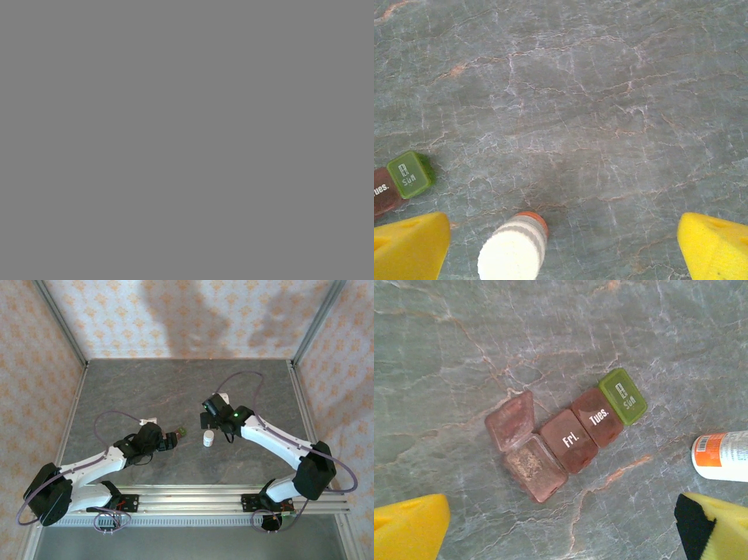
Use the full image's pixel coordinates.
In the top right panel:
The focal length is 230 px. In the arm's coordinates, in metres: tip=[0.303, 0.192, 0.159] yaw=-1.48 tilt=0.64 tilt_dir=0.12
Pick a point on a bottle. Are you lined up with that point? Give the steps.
Bottle: at (514, 250)
Going straight down, the gripper lands at: (566, 198)
Gap right in the picture ≈ -0.034 m
Gap up in the picture ≈ -0.028 m
Picture right, in the arm's axes = (cos(yaw), sin(yaw)) = (cos(-1.48), sin(-1.48)) = (0.091, -0.996)
Picture up, in the arm's axes = (-sin(yaw), cos(yaw)) = (0.996, 0.091)
Move = gap right × picture right + gap up × picture up = -0.034 × (0.091, -0.996) + (-0.028) × (0.996, 0.091) = (-0.031, 0.031) m
New position = tip + move = (0.303, 0.192) + (-0.031, 0.031) = (0.272, 0.223) m
Distance to move = √((-0.031)² + 0.031²) = 0.044 m
Lined up (within 0.02 m)? 0.044 ≥ 0.02, so no
